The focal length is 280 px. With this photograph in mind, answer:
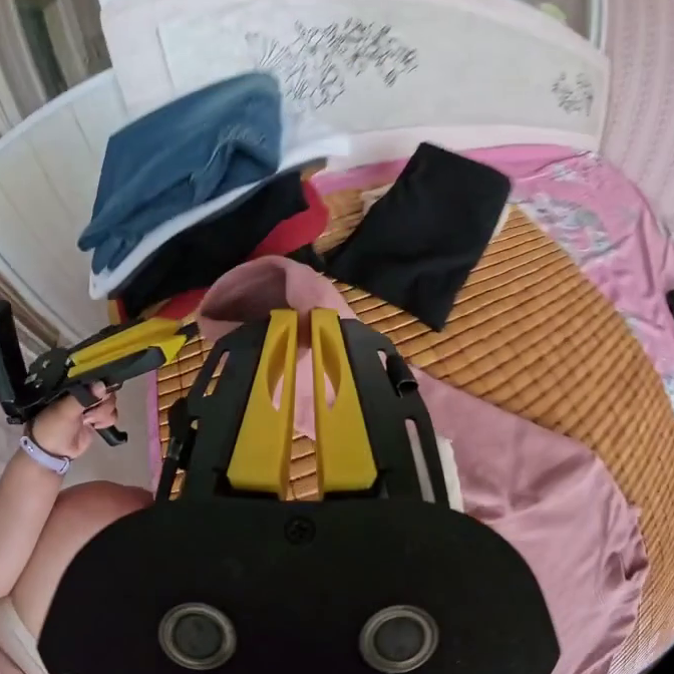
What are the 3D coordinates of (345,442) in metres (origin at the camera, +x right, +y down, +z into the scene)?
(0.003, 0.027, 0.070)

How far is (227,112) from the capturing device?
0.759 ft

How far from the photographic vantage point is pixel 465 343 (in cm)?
41.5

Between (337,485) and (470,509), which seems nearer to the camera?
(337,485)

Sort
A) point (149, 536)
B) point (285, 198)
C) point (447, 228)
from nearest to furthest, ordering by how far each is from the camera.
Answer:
point (149, 536) < point (285, 198) < point (447, 228)

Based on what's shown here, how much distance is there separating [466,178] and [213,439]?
627 mm

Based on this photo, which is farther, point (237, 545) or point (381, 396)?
point (381, 396)

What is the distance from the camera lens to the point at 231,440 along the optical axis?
6.7 centimetres

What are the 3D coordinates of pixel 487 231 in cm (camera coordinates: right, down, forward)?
(29.9, -19.6, 48.2)

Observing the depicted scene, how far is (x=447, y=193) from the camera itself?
0.492 metres

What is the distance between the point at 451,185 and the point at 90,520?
2.522 feet

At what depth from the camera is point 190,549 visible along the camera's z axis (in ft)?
0.132

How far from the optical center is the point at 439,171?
0.502 meters

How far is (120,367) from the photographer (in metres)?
0.178

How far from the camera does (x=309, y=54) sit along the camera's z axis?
1.517 feet

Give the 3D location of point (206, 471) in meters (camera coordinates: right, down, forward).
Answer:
(-0.030, 0.033, 0.059)

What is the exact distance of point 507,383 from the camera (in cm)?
38.2

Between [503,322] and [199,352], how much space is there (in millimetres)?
502

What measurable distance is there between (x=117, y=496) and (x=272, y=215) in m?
0.391

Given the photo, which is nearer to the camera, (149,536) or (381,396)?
(149,536)

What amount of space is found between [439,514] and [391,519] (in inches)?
0.42

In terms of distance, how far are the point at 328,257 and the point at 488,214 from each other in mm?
338

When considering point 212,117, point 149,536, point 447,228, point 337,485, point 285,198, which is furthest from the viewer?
point 447,228
